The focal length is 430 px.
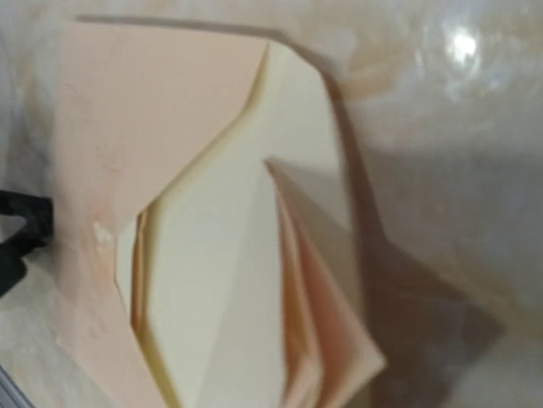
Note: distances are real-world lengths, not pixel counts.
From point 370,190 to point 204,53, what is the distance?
0.06 meters

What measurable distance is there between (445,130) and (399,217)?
0.02 m

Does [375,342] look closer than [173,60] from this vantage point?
Yes

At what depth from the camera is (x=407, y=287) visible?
0.304ft

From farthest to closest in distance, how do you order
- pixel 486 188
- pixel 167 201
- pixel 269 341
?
1. pixel 167 201
2. pixel 269 341
3. pixel 486 188

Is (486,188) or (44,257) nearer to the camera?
(486,188)

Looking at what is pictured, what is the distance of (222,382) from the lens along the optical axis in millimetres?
135

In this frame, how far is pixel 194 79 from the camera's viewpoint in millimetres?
125

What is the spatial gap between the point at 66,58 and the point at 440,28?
0.15 metres

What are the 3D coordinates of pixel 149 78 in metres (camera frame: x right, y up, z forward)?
(-0.039, 0.042, 0.138)

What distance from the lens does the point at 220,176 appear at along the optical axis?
12.4cm

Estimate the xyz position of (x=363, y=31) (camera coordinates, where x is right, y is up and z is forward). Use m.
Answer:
(0.022, 0.039, 0.092)

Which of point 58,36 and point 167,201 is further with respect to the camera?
point 58,36

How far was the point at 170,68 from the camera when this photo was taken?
0.431ft

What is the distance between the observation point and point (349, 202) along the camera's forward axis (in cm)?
9.9

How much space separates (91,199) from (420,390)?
0.14m

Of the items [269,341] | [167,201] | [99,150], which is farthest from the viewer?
[99,150]

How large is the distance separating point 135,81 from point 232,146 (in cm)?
5.0

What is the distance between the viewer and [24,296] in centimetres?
23.9

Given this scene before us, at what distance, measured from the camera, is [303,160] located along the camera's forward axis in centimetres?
10.6

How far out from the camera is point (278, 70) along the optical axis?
0.11 meters

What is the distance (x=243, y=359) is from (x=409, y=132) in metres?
0.08

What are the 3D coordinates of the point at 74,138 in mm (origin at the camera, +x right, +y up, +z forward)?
(-82, 28, 174)
